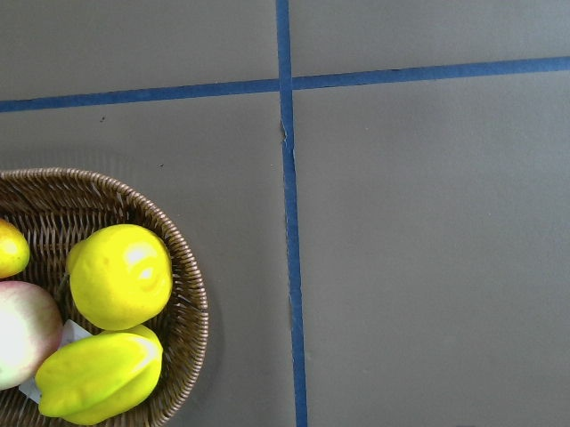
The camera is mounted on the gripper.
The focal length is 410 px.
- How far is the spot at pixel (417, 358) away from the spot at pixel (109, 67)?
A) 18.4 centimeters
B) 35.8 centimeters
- B
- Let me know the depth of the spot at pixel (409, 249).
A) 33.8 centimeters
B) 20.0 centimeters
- A
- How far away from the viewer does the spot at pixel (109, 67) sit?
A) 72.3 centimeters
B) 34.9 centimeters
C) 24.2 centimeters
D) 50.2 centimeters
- B
